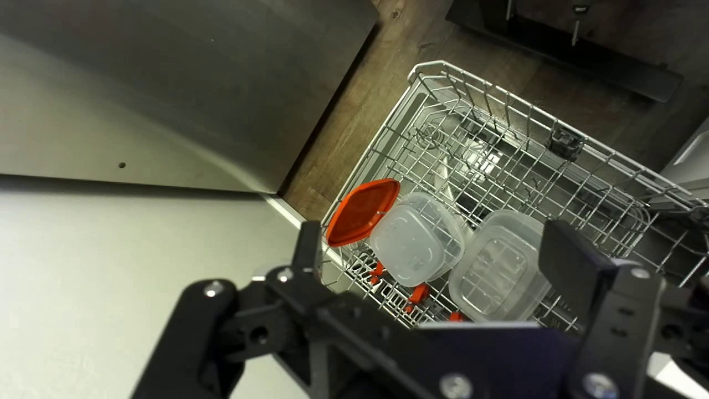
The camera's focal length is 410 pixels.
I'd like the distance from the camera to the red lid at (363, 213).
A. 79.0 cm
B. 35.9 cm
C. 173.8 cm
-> A.
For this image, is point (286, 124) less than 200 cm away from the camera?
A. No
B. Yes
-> B.
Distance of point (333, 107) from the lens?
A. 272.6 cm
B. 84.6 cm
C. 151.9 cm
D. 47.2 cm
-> C.
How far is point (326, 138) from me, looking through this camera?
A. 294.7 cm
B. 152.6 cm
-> B.
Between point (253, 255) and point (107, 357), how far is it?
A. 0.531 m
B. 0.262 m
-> A.
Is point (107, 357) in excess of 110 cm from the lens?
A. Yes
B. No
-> B.
